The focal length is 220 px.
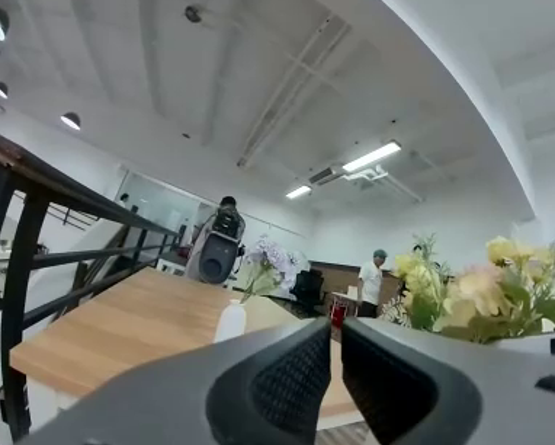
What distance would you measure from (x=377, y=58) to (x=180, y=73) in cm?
345.4

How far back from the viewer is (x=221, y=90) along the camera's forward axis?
3736 millimetres

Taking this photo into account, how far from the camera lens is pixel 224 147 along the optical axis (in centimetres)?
587.9

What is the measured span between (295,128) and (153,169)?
4.219 meters

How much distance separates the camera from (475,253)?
7.477 ft

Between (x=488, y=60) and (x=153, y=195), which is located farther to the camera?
(x=153, y=195)

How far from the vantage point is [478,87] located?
0.973 metres

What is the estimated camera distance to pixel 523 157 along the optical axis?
1.416 metres

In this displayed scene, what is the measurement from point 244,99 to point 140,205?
4423 millimetres

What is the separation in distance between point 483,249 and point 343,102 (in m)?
2.986

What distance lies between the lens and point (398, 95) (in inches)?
92.47

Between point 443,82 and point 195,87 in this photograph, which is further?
point 195,87

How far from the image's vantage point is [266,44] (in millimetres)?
2485

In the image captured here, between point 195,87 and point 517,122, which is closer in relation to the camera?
point 517,122

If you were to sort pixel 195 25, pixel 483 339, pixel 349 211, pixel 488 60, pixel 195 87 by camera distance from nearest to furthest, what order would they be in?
pixel 483 339 < pixel 488 60 < pixel 195 25 < pixel 195 87 < pixel 349 211

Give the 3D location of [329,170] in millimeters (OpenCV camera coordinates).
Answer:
(913, -940, 3812)

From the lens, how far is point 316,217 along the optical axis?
267.21 inches

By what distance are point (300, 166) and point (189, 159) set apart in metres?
3.140

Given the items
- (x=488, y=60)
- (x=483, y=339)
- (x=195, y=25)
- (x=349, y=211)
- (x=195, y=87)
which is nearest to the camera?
(x=483, y=339)

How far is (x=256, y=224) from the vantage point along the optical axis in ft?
20.930

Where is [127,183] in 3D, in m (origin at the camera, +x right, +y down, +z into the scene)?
(-4.428, -1.060, 6.025)

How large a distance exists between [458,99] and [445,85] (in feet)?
0.453

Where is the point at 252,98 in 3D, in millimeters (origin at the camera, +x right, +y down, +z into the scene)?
(-527, -2210, 3664)
